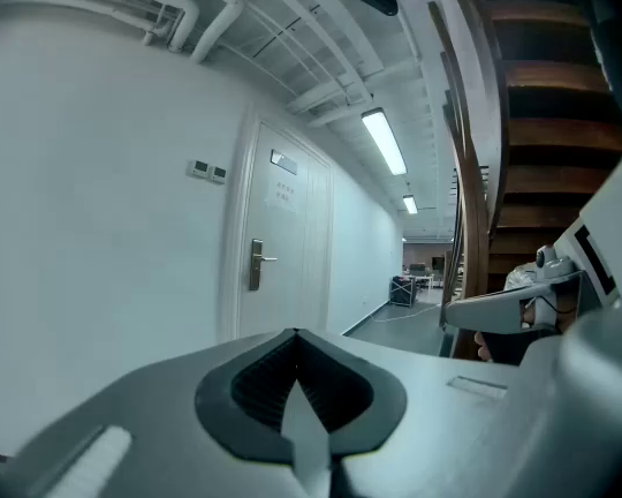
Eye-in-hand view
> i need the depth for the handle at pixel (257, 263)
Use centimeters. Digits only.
106.7
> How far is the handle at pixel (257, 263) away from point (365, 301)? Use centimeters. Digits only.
213.3
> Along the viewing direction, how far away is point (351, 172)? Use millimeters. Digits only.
2237
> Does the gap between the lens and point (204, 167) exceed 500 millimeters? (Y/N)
Y
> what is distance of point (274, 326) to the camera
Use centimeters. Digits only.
119.8
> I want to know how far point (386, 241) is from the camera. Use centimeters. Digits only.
361.3
